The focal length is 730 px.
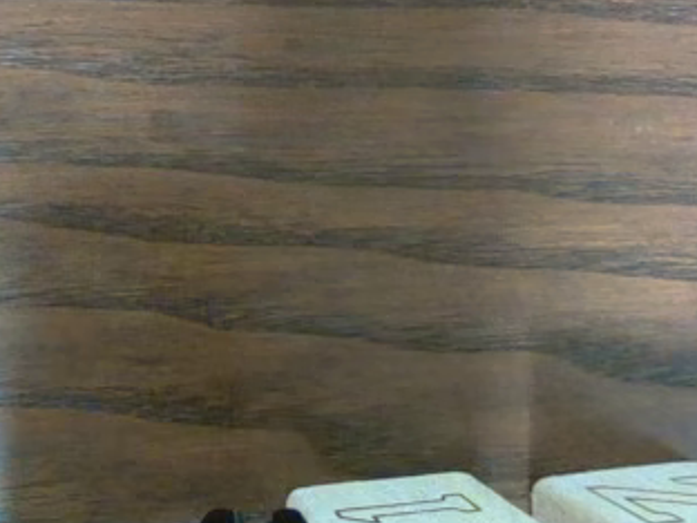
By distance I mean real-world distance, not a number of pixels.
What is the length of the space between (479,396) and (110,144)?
67mm

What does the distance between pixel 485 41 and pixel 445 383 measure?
0.173ft

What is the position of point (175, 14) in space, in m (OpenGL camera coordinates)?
(-0.025, 0.036, -0.104)

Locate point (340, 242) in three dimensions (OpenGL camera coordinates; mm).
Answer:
(-2, 3, -110)

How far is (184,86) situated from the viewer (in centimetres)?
10.4

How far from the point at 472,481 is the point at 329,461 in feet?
0.069

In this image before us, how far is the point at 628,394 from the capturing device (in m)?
0.122

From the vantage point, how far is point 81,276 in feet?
0.328

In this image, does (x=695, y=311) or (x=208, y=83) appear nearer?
(x=208, y=83)

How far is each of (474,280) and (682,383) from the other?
0.040 meters

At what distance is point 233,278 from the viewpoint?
4.16 inches

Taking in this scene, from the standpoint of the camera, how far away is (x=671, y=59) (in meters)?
0.124

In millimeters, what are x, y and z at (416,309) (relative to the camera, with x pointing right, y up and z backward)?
(10, -7, -113)

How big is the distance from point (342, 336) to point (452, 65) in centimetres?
4.4

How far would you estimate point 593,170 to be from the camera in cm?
12.0

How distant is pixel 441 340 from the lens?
114mm

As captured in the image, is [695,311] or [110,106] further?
[695,311]

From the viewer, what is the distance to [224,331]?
0.105 m

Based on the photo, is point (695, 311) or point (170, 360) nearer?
point (170, 360)

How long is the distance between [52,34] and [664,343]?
10.6cm

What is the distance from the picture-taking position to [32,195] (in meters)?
0.098
